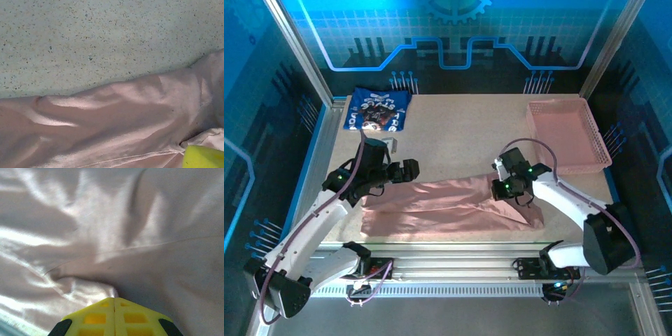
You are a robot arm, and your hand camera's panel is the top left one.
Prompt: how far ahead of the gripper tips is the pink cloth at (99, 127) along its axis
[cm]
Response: 17.9 cm.

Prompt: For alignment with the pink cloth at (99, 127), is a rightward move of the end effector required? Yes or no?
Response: Yes.

